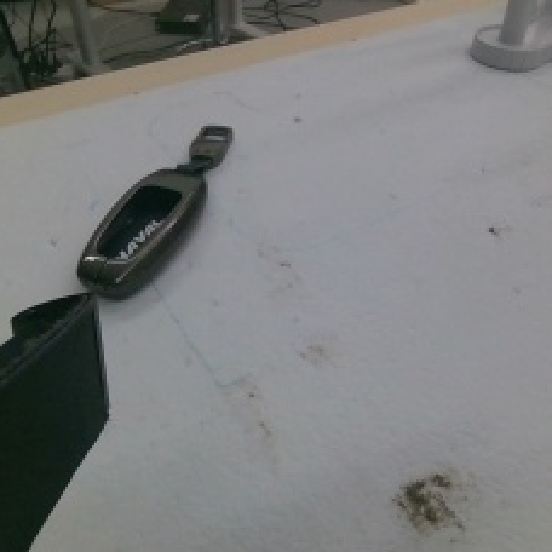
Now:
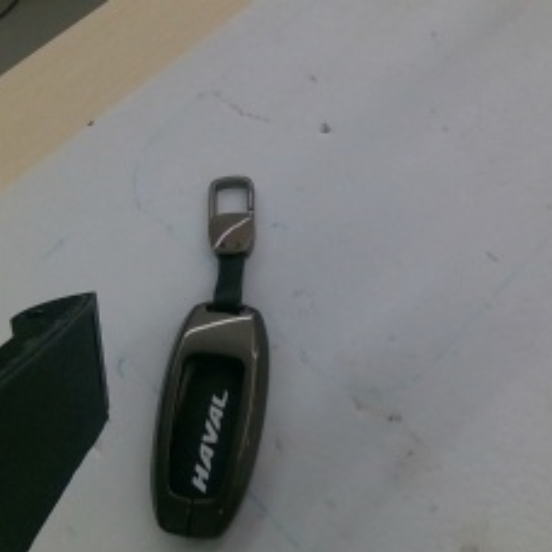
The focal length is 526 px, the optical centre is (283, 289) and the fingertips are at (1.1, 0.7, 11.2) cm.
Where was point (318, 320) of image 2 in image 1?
[249, 205]
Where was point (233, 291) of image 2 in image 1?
[193, 168]
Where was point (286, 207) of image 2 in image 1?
[253, 150]
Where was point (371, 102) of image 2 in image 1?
[336, 113]
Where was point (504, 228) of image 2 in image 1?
[408, 184]
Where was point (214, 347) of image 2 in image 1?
[164, 185]
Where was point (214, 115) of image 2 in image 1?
[222, 102]
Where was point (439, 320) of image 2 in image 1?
[340, 221]
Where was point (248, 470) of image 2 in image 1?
[159, 267]
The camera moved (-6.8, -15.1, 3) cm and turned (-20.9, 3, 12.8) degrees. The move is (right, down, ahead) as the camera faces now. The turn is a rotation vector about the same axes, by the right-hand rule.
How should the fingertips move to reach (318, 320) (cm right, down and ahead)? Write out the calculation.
Match in image 1: (249, 205)
Lens distortion: small
With the camera's turn undone = (249, 205) rotated by (20.9, -3, -12.8) degrees = (171, 1)
Parallax in y = 1 - 320 = -319 px
Pixels from centre = 1 - 289 = -288 px
Depth = (focal length * move down - pixels from centre * move ahead) / parallax = (526 * (-15.1) - (-288) * 3) / (-319) = (-7942.6 - (-864)) / (-319) = -7078.6 / (-319) = 22.2 cm
Right of the camera = (x - centre x) * depth / focal length = (318 - 283) * 22.2 / 526 = 1.5 cm
Down from the camera = (y - centre y) * depth / focal length = (320 - 289) * 22.2 / 526 = 1.3 cm
From the fingertips = (right, down, depth) - fingertips = (1.5, 1.3, 22.2) - (1.1, 0.7, 11.2) = (0.4, 0.6, 11.0) cm
Is that point where the fingertips would close? no
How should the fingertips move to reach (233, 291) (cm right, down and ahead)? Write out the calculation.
Match in image 1: (193, 168)
Lens distortion: small
With the camera's turn undone = (193, 168) rotated by (20.9, -3, -12.8) degrees = (94, -32)
Parallax in y = -32 - 291 = -323 px
Pixels from centre = -32 - 289 = -321 px
Depth = (focal length * move down - pixels from centre * move ahead) / parallax = (526 * (-15.1) - (-321) * 3) / (-323) = (-7942.6 - (-963)) / (-323) = -6979.6 / (-323) = 21.6 cm
Right of the camera = (x - centre x) * depth / focal length = (233 - 283) * 21.6 / 526 = -2.1 cm
Down from the camera = (y - centre y) * depth / focal length = (291 - 289) * 21.6 / 526 = 0.1 cm
From the fingertips = (right, down, depth) - fingertips = (-2.1, 0.1, 21.6) - (1.1, 0.7, 11.2) = (-3.2, -0.6, 10.4) cm
Is that point where the fingertips would close? no
